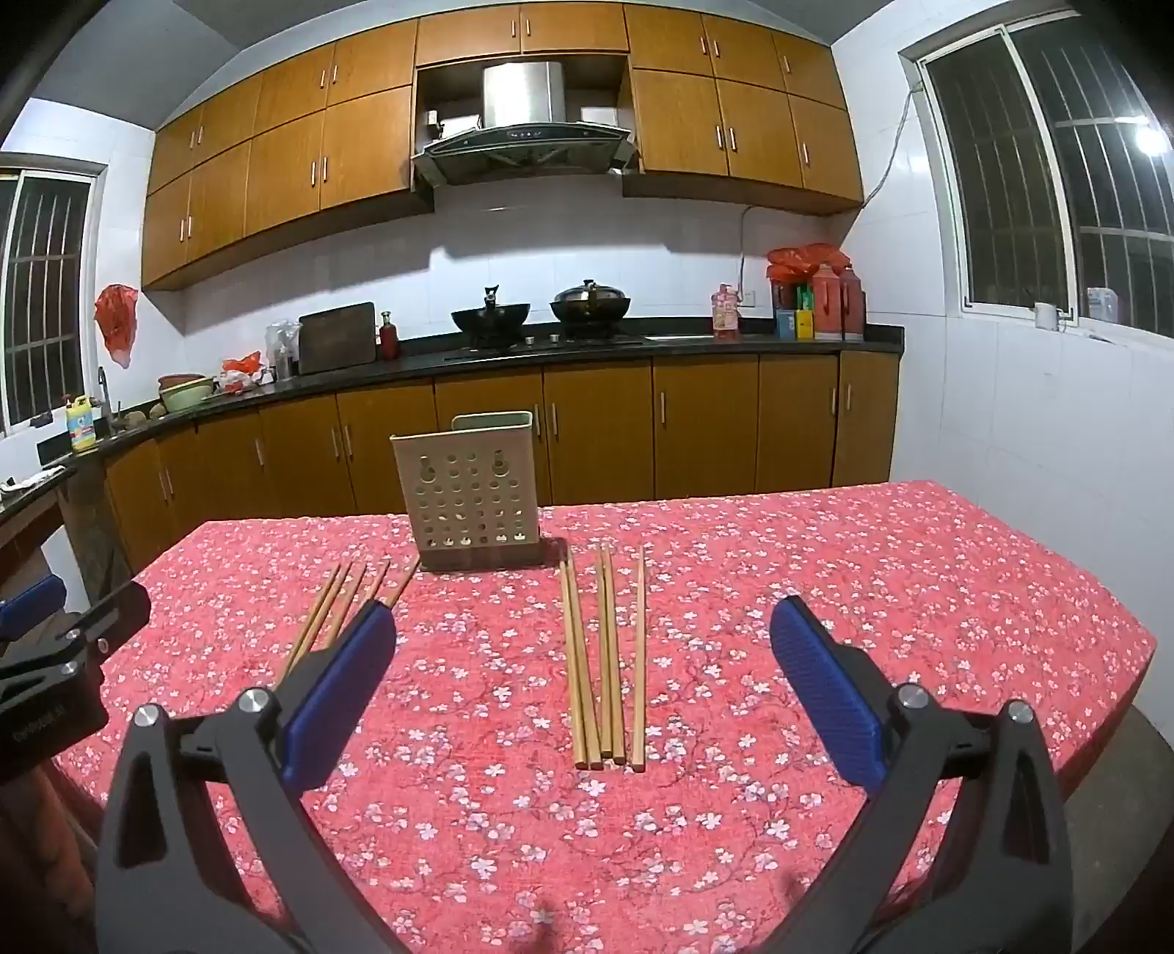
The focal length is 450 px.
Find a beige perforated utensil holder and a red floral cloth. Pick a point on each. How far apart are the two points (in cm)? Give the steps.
Beige perforated utensil holder: at (467, 478), depth ≈ 41.2 cm
Red floral cloth: at (454, 809), depth ≈ 19.0 cm
Offset across the image ≈ 18.5 cm
Depth offset = 41.2 − 19.0 = 22.2 cm
Total distance = √(offset across the image² + depth offset²) = √(18.5² + 22.2²) = 28.9 cm
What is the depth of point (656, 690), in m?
0.28
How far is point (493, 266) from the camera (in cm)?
187.8
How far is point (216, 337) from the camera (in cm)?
178.1
